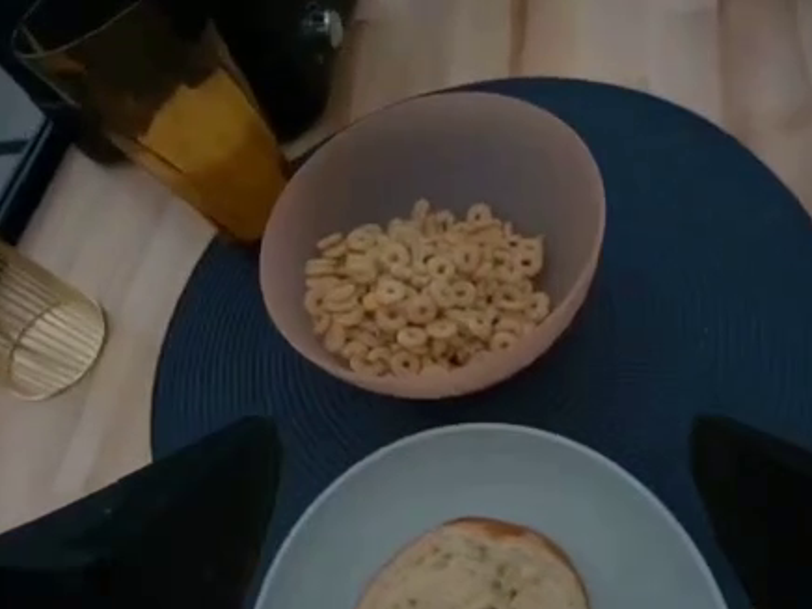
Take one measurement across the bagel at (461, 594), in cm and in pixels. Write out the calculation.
Actual size ~ 8.8 cm
Edge pixels: (365, 594), (583, 594)
Size in pixels = 583 - 365 = 218 px
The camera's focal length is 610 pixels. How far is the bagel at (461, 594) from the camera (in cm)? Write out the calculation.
Depth = focal length * actual size / size in pixels = 610 * 8.8 / 218 = 24.6 cm
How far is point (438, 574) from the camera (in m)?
0.25
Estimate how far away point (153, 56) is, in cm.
27.0
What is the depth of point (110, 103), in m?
0.27
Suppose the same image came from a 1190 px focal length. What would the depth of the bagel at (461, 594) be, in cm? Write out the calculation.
Depth = focal length * actual size / size in pixels = 1190 * 8.8 / 218 = 48.0 cm
